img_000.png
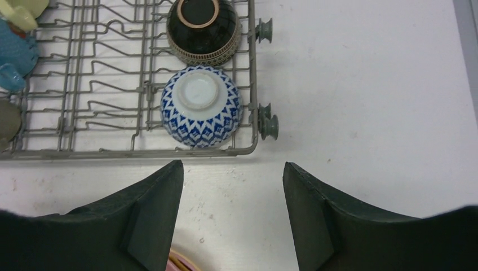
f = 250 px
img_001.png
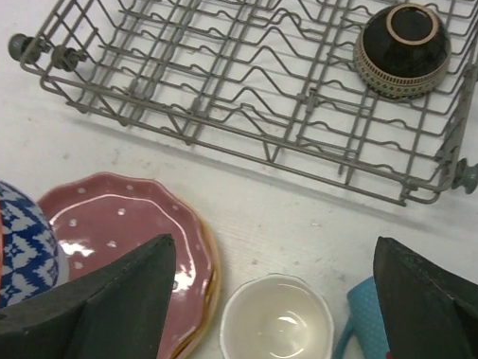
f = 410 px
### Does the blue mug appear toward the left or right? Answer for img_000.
left

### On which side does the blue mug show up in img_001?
right

